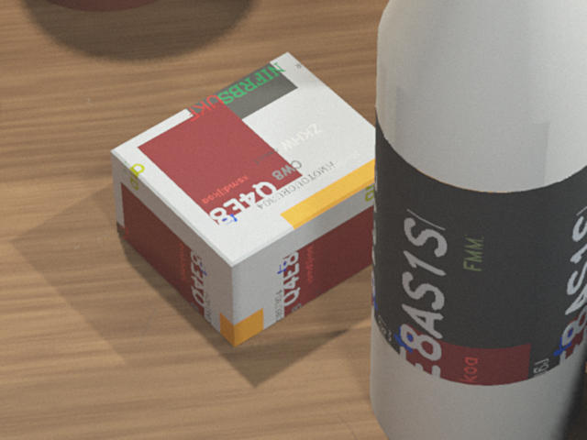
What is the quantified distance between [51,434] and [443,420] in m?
0.111

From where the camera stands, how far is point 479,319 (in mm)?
696

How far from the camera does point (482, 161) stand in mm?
653

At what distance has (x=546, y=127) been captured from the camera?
2.120ft

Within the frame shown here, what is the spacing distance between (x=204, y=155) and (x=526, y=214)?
140 mm

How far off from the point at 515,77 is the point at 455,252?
0.197 feet

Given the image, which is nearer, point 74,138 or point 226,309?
point 226,309

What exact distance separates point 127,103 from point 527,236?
20.7 centimetres

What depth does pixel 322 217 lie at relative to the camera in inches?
30.13

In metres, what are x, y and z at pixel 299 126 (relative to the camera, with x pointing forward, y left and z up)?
(0.786, -0.002, 0.027)

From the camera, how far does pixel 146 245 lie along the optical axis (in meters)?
0.793

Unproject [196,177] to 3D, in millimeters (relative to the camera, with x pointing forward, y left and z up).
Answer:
(772, 28, 12)

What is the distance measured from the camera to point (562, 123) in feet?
2.124

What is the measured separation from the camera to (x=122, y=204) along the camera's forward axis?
2.602ft

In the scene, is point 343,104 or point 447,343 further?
point 343,104

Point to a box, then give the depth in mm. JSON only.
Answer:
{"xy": [251, 197], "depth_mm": 767}

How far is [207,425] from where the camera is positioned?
758 mm
